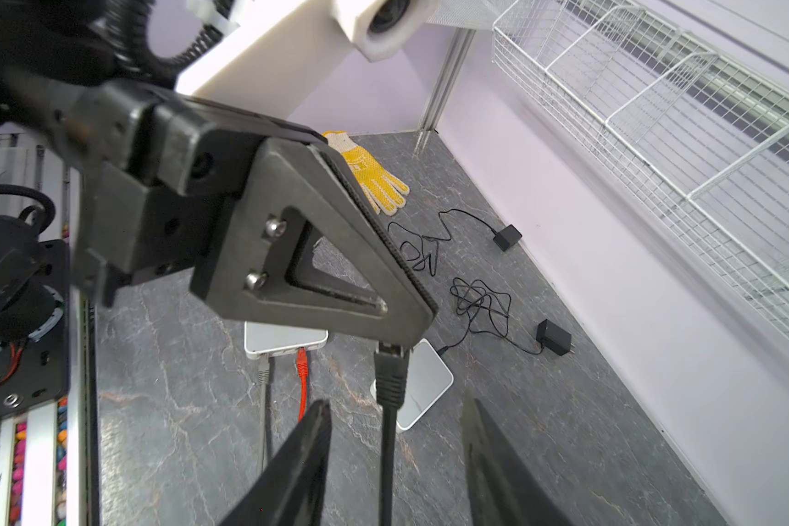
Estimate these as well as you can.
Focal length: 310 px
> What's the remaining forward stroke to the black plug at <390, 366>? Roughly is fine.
0.03 m.
